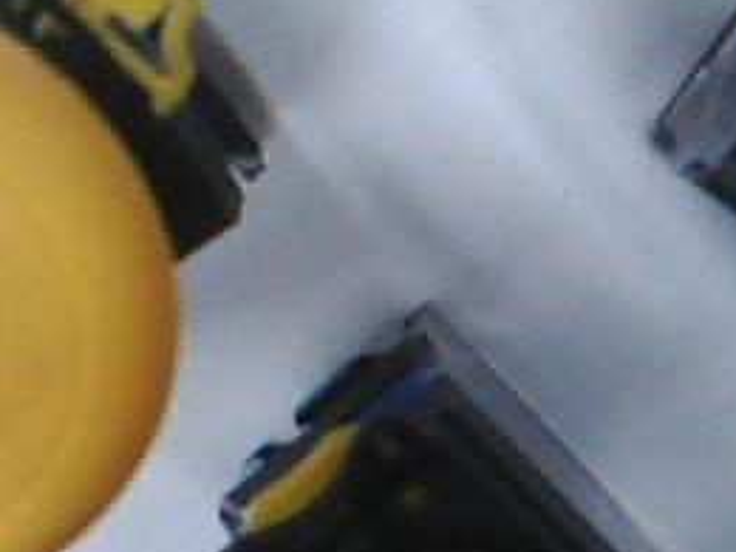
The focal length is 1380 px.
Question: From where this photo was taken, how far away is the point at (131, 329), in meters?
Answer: Roughly 0.083 meters from the viewpoint.

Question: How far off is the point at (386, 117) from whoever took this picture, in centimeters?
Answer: It's roughly 15.3 centimeters from the lens.

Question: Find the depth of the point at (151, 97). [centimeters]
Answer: Its depth is about 11.6 centimeters.

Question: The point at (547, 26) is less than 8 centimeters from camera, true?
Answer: No

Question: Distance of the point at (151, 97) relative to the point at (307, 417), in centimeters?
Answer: Around 5.3 centimeters.

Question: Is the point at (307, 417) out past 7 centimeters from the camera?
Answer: Yes

